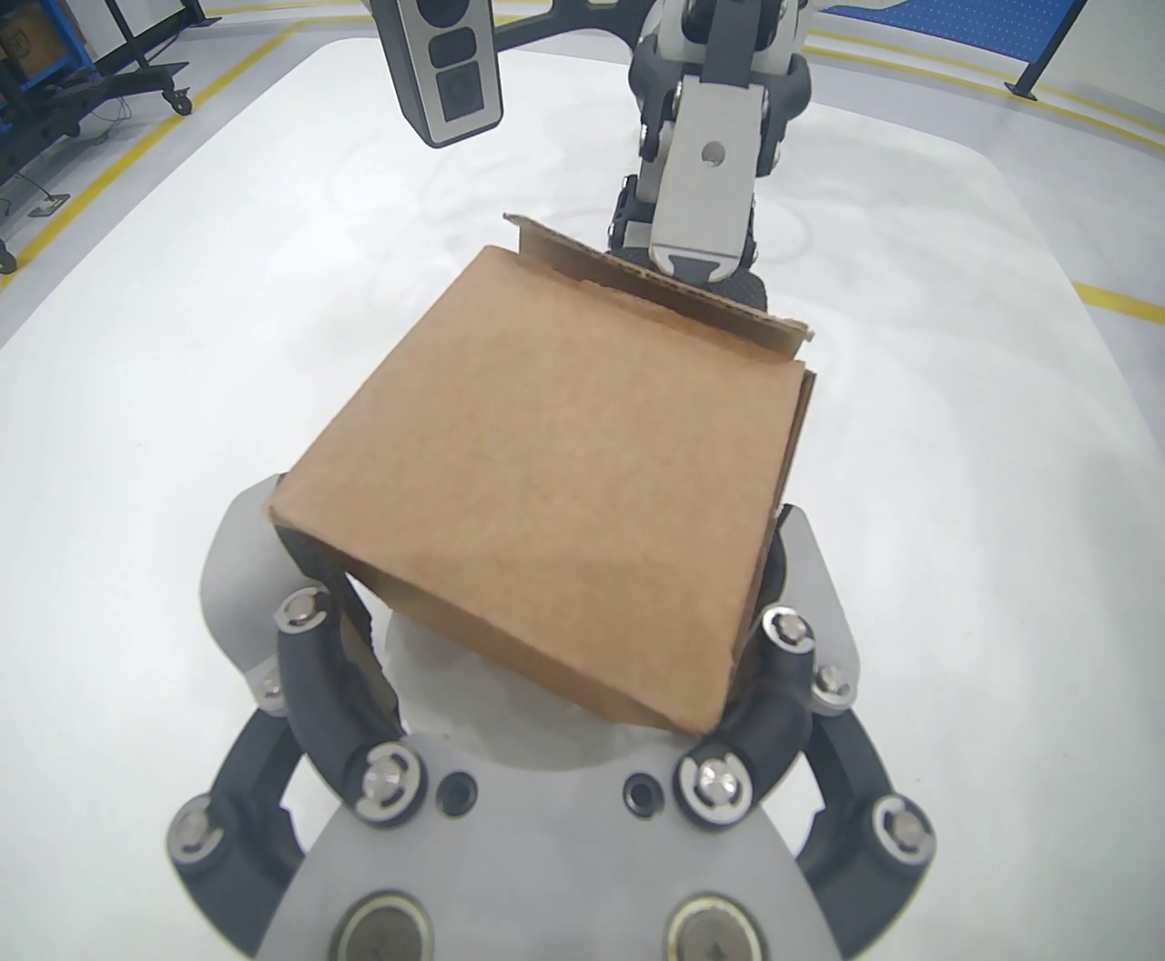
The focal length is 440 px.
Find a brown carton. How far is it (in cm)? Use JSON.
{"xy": [556, 479], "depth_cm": 8.5}
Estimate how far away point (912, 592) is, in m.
0.156
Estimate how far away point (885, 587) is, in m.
0.156
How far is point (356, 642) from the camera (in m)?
0.082
